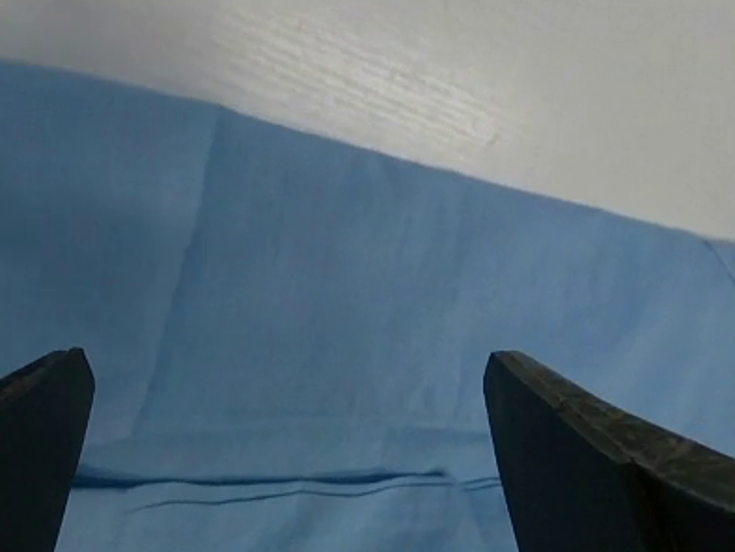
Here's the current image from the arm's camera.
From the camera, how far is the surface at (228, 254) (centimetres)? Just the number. 22.4
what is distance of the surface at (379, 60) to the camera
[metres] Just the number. 0.225
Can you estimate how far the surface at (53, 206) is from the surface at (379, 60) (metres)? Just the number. 0.106
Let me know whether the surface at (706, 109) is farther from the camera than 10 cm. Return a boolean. True
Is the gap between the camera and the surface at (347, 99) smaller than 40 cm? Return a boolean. True
